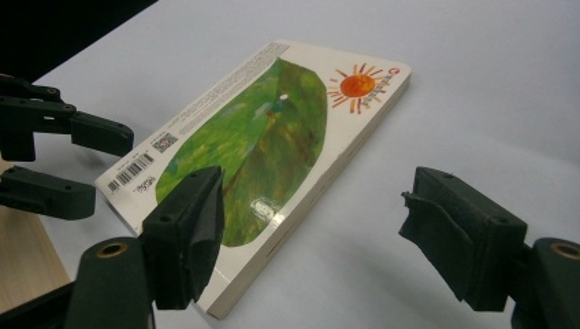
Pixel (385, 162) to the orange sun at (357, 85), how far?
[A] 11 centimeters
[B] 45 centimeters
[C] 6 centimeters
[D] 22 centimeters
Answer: [C] 6 centimeters
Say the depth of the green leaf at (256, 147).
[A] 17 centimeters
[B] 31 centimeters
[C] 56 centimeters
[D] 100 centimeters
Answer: [A] 17 centimeters
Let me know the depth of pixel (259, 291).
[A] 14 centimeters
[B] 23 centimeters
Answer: [A] 14 centimeters
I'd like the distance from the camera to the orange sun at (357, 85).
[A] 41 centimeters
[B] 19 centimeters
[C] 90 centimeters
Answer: [B] 19 centimeters
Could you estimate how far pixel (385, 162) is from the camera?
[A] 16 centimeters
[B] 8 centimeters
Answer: [A] 16 centimeters
